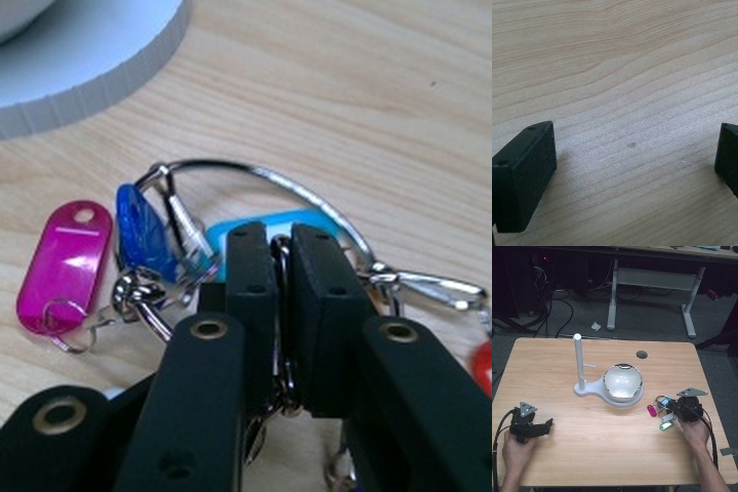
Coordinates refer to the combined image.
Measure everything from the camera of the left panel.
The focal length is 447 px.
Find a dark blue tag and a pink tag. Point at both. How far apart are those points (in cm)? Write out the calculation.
Dark blue tag: at (140, 234), depth: about 12.1 cm
Pink tag: at (64, 267), depth: about 13.3 cm
Gap across the image: about 2.7 cm
Depth gap = 13.3 - 12.1 = 1.2 cm
Straight-line distance = sqrt(gap across the image^2 + depth gap^2) = sqrt(2.7^2 + 1.2^2) = 3.0 cm
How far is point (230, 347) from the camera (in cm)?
6.8
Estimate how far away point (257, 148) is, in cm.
17.1
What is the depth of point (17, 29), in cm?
15.8
